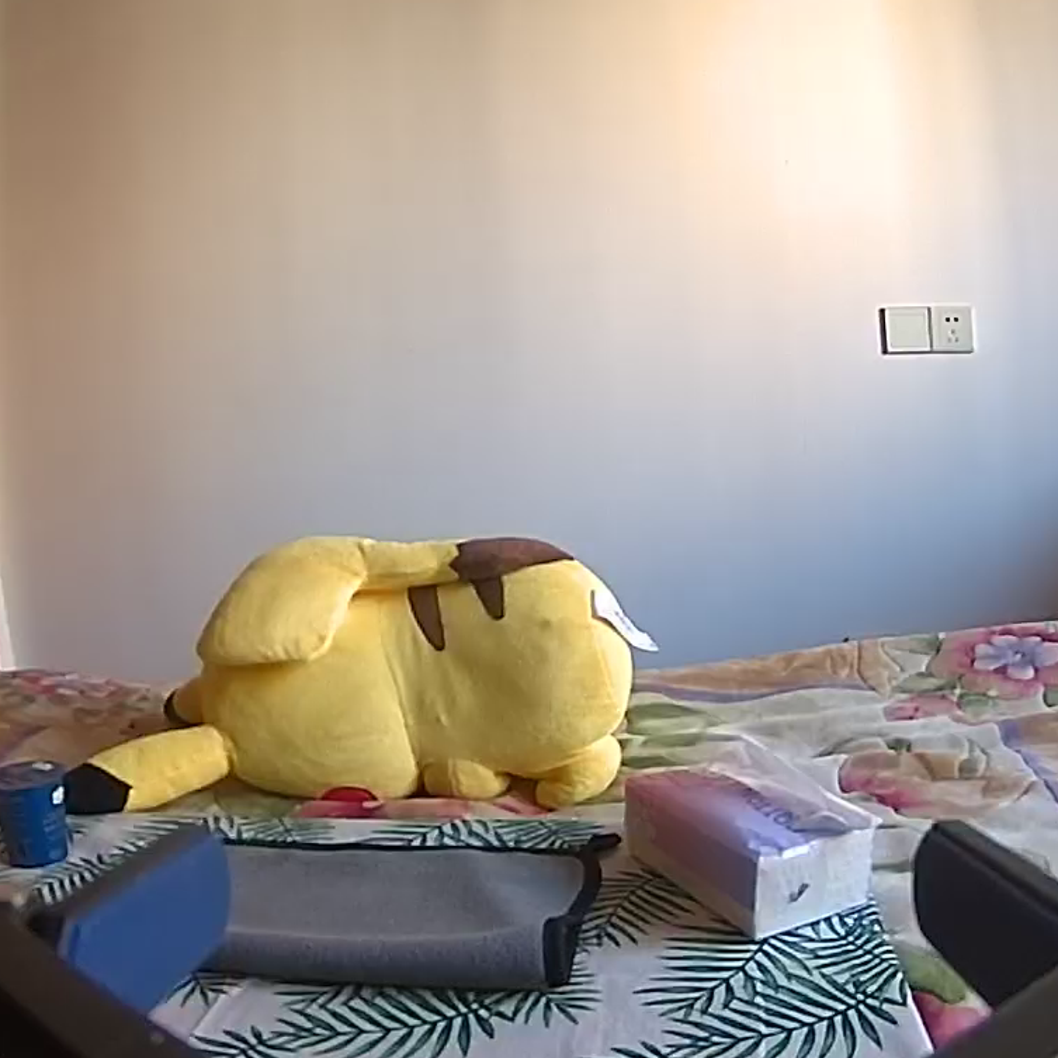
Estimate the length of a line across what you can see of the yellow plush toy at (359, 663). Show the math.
Actual span ≈ 21.4 cm
Endpoints: (358, 538), (361, 788)
Apparent span = √((361 − 358)² + (788 − 538)²) = 250 px
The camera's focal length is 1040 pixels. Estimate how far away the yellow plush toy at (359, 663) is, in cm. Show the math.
Depth = focal length × actual span ÷ apparent span = 1040 × 21.4 ÷ 250 = 89.0 cm
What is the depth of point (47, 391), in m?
1.917
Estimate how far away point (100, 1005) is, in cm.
6.9
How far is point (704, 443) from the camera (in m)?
1.817
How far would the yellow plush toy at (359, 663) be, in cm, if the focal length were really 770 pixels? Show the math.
Depth = focal length × actual span ÷ apparent span = 770 × 21.4 ÷ 250 = 65.9 cm
